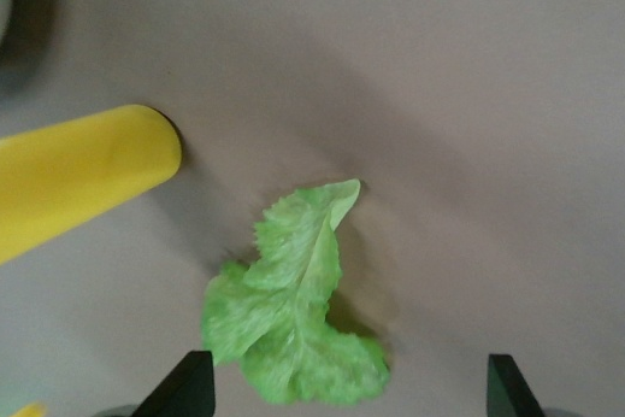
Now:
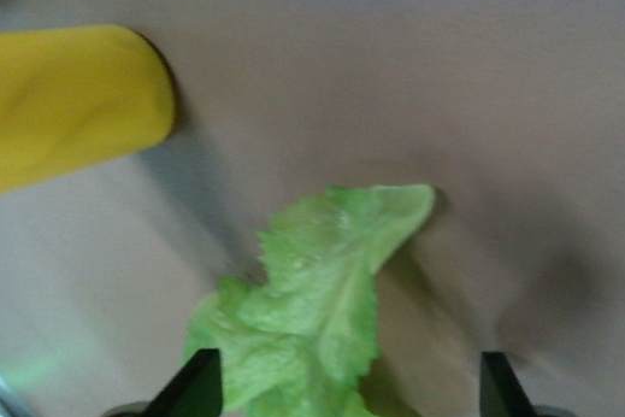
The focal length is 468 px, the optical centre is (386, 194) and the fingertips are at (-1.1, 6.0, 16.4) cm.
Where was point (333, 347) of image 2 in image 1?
[309, 286]
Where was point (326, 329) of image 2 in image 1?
[303, 278]
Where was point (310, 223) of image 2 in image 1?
[287, 212]
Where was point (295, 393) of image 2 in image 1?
[283, 334]
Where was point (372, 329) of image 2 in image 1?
[337, 262]
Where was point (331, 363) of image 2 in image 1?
[310, 295]
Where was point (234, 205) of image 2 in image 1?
[228, 213]
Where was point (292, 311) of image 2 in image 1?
[280, 272]
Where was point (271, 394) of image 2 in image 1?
[264, 341]
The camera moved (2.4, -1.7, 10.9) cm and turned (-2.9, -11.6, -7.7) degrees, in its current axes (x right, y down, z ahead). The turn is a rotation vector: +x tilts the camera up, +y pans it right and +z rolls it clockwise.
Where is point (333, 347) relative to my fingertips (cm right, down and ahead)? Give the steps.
Same point in image 1: (309, 286)
Lens distortion: small
Without the rotation = (309, 286) rotated by (2.9, 11.6, 7.7) degrees = (395, 256)
Parallax in y = 256 - 347 = -91 px
Pixels from centre = 256 - 194 = 62 px
Depth = (focal length * move down - pixels from centre * move ahead) / parallax = (468 * (-1.7) - 62 * 10.9) / (-91) = (-795.6 - 675.8) / (-91) = -1471.4 / (-91) = 16.2 cm
Right of the camera = (x - centre x) * depth / focal length = (333 - 386) * 16.2 / 468 = -1.8 cm
Down from the camera = (y - centre y) * depth / focal length = (347 - 194) * 16.2 / 468 = 5.3 cm
From the fingertips = (right, down, depth) - fingertips = (-1.8, 5.3, 16.2) - (-1.1, 6.0, 16.4) = (-0.7, -0.7, -0.2) cm
Between the fingers? yes
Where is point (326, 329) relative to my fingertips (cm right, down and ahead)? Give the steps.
Same point in image 1: (303, 278)
Lens distortion: small
Without the rotation = (303, 278) rotated by (2.9, 11.6, 7.7) degrees = (390, 247)
Parallax in y = 247 - 329 = -82 px
Pixels from centre = 247 - 194 = 53 px
Depth = (focal length * move down - pixels from centre * move ahead) / parallax = (468 * (-1.7) - 53 * 10.9) / (-82) = (-795.6 - 577.7) / (-82) = -1373.3 / (-82) = 16.7 cm
Right of the camera = (x - centre x) * depth / focal length = (326 - 386) * 16.7 / 468 = -2.1 cm
Down from the camera = (y - centre y) * depth / focal length = (329 - 194) * 16.7 / 468 = 4.8 cm
From the fingertips = (right, down, depth) - fingertips = (-2.1, 4.8, 16.7) - (-1.1, 6.0, 16.4) = (-1.0, -1.2, 0.3) cm
Between the fingers? maybe
